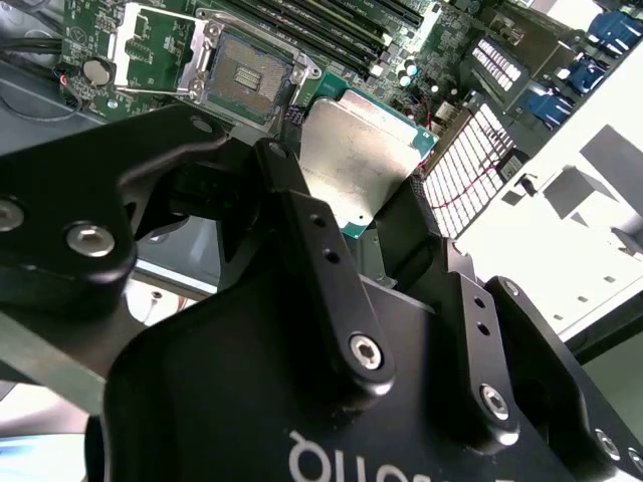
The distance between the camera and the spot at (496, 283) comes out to 124 mm.
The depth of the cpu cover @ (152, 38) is 306 mm.
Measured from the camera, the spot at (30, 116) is 309 mm away.
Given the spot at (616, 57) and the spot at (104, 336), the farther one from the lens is the spot at (616, 57).
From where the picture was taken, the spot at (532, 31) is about 222 mm away.
